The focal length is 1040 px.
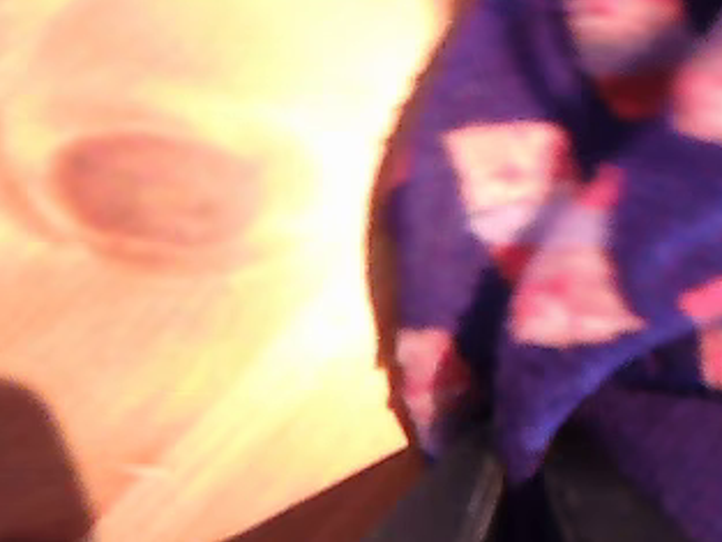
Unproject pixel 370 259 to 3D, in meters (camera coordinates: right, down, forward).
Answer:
(0.001, -0.001, 0.135)

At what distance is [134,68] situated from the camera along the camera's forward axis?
0.132 metres

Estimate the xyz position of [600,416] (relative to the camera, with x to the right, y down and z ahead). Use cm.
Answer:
(2.8, 1.7, 12.1)

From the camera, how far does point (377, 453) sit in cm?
13.4

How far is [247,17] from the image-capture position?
13.4 centimetres

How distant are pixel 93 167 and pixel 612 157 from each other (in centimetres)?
6.3

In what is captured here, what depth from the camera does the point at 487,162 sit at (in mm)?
129

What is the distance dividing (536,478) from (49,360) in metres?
0.058

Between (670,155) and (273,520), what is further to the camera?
(273,520)

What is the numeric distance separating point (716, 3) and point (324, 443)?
75 millimetres

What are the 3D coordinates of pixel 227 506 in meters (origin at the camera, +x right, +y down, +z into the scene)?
(-0.016, 0.028, 0.131)

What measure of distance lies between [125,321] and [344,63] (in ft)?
0.139

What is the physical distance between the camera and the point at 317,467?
0.133m

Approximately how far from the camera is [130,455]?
0.129m

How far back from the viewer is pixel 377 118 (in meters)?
0.136

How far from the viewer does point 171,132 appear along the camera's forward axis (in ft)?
0.434

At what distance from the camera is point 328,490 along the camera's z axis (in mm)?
133

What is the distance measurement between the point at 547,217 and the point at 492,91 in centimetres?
1.8

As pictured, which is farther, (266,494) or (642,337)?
(266,494)

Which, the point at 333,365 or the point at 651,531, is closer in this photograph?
the point at 651,531
